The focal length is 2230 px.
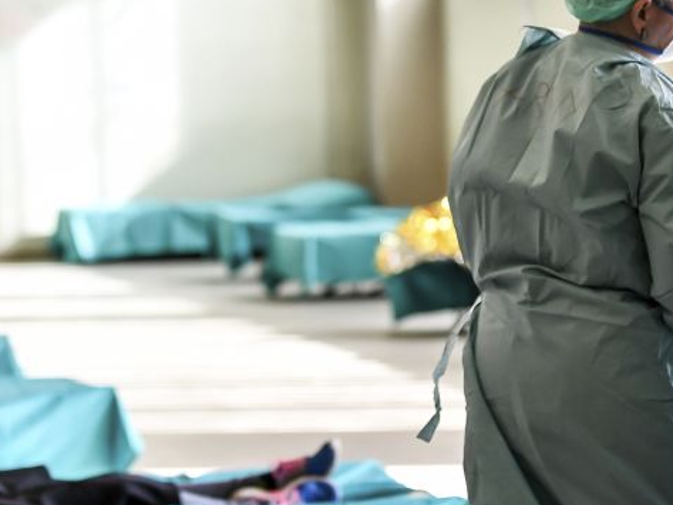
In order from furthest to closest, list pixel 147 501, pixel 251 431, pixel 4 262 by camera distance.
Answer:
pixel 4 262, pixel 251 431, pixel 147 501

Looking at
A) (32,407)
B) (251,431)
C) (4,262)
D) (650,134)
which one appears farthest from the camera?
(4,262)

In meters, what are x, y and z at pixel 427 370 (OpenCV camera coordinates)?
(0.45, 0.59, 11.16)

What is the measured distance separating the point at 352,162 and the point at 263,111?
2.71 ft

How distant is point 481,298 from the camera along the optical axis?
12.6 ft

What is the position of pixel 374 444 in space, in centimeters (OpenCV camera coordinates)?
(15, 75, 875)

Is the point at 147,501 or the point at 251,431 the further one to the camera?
the point at 251,431

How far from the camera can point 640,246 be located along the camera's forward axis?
3.55 metres

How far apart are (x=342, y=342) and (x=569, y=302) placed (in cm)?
864

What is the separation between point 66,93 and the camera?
17.5m

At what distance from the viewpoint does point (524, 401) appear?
3612 mm

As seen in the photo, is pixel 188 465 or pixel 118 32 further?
pixel 118 32

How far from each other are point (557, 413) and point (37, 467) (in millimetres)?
2843

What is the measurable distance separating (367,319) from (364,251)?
104 cm

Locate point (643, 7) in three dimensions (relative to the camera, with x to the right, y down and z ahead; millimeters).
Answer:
(508, -404, 3673)

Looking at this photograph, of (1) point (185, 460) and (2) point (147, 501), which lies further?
(1) point (185, 460)

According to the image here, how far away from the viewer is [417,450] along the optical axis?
28.0 feet

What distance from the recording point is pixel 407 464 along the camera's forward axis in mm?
8221

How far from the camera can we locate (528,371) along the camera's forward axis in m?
3.60

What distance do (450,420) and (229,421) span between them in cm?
93

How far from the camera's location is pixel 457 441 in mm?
8702

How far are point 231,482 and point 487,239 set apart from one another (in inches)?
98.3

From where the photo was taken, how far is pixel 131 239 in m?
17.1
